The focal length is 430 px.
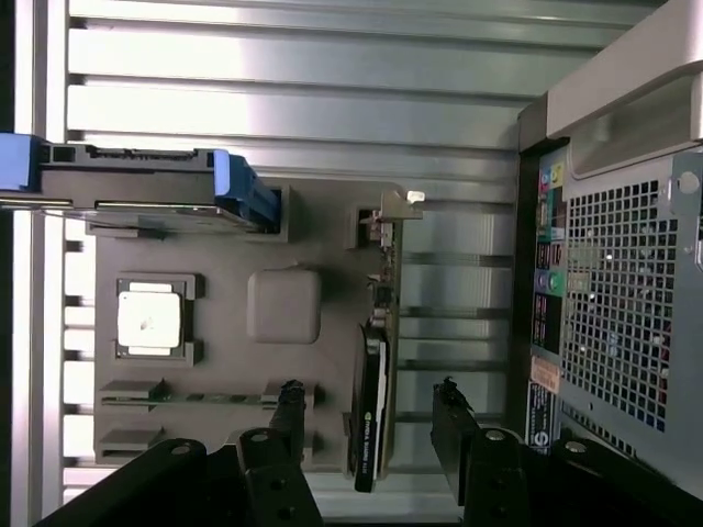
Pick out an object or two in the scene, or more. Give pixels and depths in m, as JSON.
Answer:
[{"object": "grey moulded tray", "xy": [324, 235], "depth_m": 0.311}, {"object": "open computer case", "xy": [615, 286], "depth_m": 0.219}, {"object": "thin dark gpu card", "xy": [374, 363], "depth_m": 0.239}]

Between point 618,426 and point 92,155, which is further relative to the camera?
point 618,426

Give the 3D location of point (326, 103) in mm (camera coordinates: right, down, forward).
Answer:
(-17, -120, 314)

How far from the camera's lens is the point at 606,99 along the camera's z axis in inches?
8.13

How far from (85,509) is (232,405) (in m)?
0.226

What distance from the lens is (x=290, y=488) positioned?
0.267ft

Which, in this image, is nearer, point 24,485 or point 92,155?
point 92,155

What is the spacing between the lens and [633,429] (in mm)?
202

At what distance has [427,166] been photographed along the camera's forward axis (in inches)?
12.53

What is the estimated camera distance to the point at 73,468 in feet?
1.050

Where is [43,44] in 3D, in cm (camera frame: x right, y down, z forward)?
(-22.0, -16.1, 30.7)

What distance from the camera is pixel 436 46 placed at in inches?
12.39

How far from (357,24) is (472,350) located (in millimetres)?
255

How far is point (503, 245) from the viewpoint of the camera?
1.058 feet

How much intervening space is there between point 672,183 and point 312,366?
0.777 feet

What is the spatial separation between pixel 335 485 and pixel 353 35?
33.4 cm

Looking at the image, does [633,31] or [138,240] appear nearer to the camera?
[633,31]

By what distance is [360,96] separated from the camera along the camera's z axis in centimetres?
31.5
